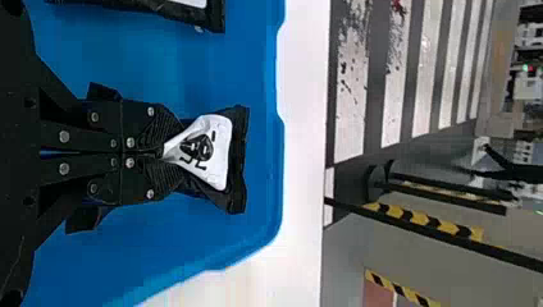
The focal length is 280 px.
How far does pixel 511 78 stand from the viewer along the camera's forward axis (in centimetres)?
679.9

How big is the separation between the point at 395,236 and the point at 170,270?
2.368 meters

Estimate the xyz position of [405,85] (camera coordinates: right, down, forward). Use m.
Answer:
(1.242, -0.629, 2.565)

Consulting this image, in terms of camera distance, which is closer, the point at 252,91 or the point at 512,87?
the point at 252,91

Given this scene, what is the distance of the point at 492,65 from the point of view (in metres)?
5.419

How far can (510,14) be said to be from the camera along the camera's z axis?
18.264ft

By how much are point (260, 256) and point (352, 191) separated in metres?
1.883

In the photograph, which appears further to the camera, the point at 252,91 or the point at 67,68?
the point at 252,91

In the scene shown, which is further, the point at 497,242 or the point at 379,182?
the point at 379,182

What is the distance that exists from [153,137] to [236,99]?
0.120 metres

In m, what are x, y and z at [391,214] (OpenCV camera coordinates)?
(0.976, 0.507, 2.256)

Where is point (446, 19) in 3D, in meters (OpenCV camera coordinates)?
(1.993, -1.520, 3.134)

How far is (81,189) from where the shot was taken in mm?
129

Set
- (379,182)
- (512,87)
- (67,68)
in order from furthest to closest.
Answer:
(512,87) → (379,182) → (67,68)

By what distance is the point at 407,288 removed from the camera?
219.4 centimetres

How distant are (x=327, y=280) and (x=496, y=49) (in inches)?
239.49

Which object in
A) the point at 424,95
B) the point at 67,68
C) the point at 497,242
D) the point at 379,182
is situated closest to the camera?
the point at 67,68

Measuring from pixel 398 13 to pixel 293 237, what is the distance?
2453 millimetres

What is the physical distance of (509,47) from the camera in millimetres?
5760

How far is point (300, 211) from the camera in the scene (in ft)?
1.371

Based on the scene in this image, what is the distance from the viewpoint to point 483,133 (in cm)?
554.3

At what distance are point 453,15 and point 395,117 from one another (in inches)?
74.95

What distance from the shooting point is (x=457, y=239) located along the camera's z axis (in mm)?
1259
